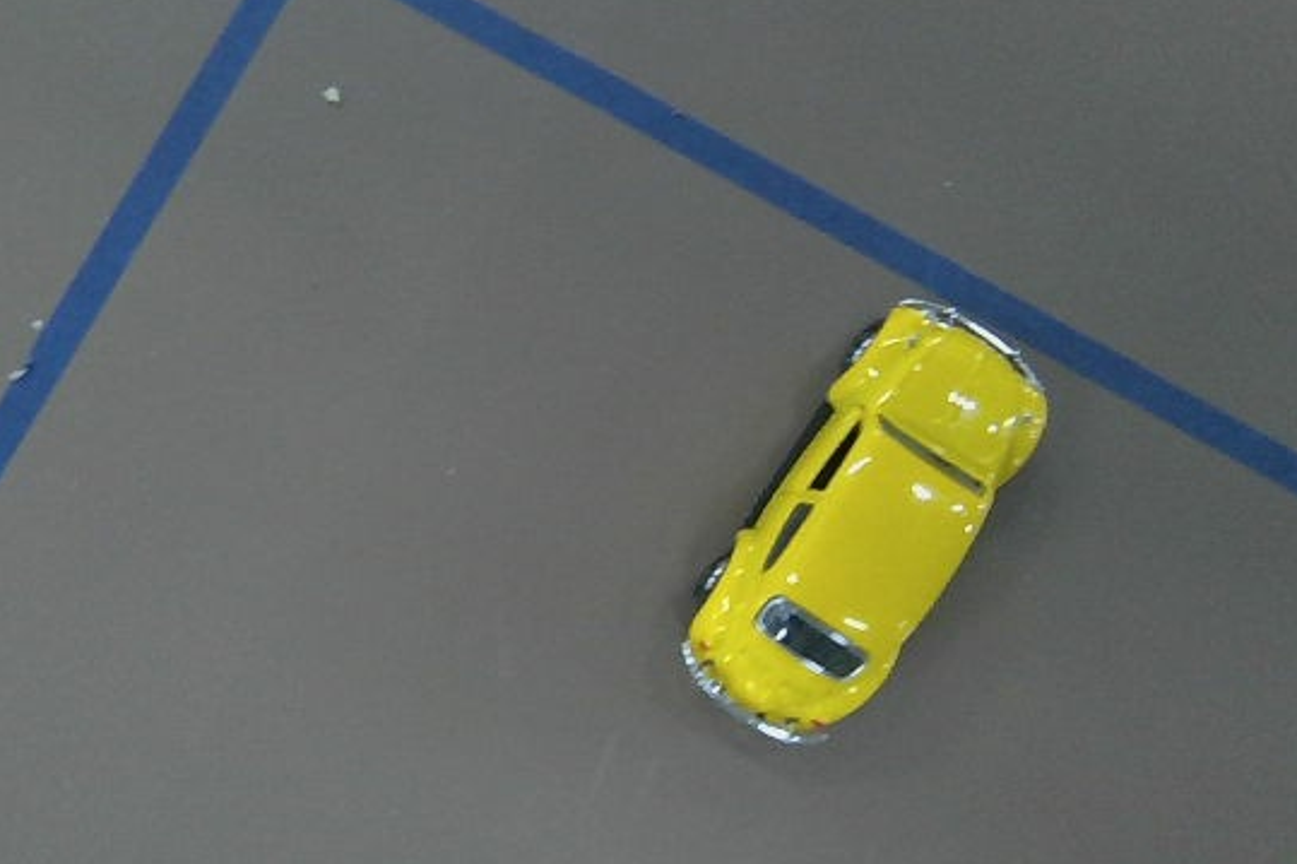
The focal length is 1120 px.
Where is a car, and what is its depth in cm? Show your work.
Pixel: (860, 533)
Opposite edges: (734, 717), (987, 331)
Apparent size = √((987 − 734)² + (717 − 331)²) = 462 px
True size ≈ 11.2 cm
Depth = focal length × true size / apparent size = 1120 × 11.2 / 462 = 27.2 cm
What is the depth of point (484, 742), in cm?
27.1
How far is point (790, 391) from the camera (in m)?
0.280
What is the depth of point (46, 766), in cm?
26.5
